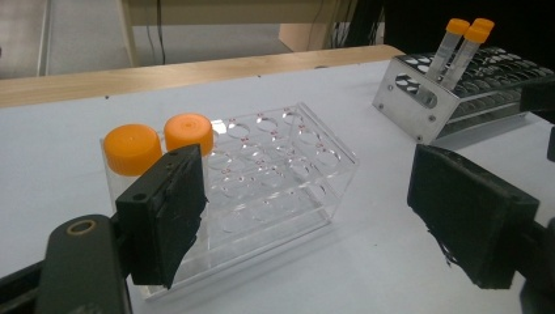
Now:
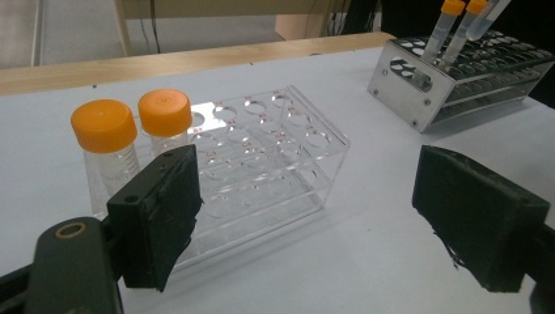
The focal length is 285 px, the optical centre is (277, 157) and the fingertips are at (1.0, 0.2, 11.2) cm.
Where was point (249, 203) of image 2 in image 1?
[260, 218]
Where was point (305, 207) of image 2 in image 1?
[314, 222]
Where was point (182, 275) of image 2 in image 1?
[194, 287]
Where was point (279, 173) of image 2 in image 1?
[290, 190]
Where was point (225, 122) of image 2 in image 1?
[238, 139]
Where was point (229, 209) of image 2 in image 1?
[241, 224]
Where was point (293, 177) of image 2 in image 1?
[303, 192]
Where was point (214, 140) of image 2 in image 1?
[227, 157]
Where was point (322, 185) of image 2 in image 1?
[331, 201]
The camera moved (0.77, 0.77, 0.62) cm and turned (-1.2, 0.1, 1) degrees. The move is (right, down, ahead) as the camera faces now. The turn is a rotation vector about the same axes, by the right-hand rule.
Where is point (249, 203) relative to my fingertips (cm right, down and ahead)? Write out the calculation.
Same point in image 1: (260, 218)
Lens distortion: small
With the camera's turn undone = (260, 218) rotated by (1.2, -0.1, -1) degrees = (261, 212)
Shift in x = 261 - 249 = 12 px
Pixels from centre = 261 - 277 = -16 px
Depth = (focal length * move right - pixels from centre * move ahead) / shift = (285 * 0.77 - (-16) * 0.62) / 12 = (219.45 - (-9.92)) / 12 = 229.37 / 12 = 19.1 cm
Right of the camera = (x - centre x) * depth / focal length = (249 - 277) * 19.1 / 285 = -1.9 cm
Down from the camera = (y - centre y) * depth / focal length = (203 - 157) * 19.1 / 285 = 3.1 cm
Offset = (right, down, depth) - fingertips = (-1.9, 3.1, 19.1) - (1.0, 0.2, 11.2) = (-2.9, 2.9, 7.9) cm
Between the fingers? no
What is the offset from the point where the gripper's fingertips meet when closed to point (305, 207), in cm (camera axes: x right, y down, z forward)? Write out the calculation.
Same point in image 1: (314, 222)
Lens distortion: small
With the camera's turn undone = (314, 222) rotated by (1.2, -0.1, -1) degrees = (314, 215)
Shift in x = 314 - 305 = 9 px, too small to triangulate
Depth ≈ 23.8 cm
Right of the camera = (x - centre x) * depth / focal length = (305 - 277) * 23.8 / 285 = 2.3 cm
Down from the camera = (y - centre y) * depth / focal length = (207 - 157) * 23.8 / 285 = 4.2 cm
Offset = (right, down, depth) - fingertips = (2.3, 4.2, 23.8) - (1.0, 0.2, 11.2) = (1.3, 4.0, 12.6) cm
Between the fingers? no
